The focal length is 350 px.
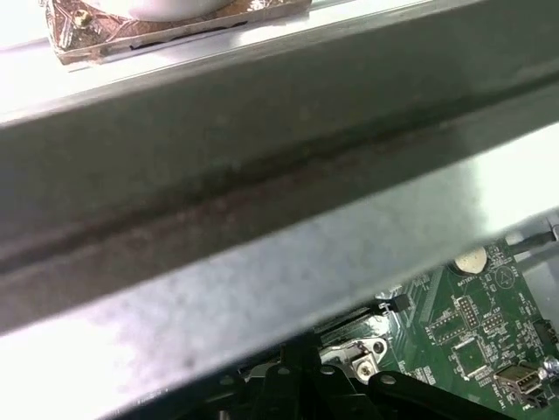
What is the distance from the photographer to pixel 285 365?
0.104 meters

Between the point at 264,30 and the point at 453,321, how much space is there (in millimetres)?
203

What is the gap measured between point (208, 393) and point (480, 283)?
0.164 metres

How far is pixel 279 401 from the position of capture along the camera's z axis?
0.082 metres

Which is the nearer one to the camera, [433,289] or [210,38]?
[433,289]

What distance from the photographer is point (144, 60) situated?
202 millimetres

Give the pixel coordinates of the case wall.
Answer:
(263, 175)

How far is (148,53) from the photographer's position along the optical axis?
7.99 inches

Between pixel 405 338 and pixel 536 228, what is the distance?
121 millimetres

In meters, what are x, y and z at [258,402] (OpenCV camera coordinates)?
(-0.005, 0.045, 0.082)

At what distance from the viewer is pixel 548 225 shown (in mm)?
220

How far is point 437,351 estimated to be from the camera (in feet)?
0.586

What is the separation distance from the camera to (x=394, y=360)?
0.571ft

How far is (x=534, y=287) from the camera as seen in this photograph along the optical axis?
20.9cm

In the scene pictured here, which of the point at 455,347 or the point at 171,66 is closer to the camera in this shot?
the point at 455,347

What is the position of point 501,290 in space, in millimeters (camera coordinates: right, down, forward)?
(125, 42, 191)

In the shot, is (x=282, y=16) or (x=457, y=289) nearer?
(x=457, y=289)

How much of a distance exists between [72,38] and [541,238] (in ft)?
1.002
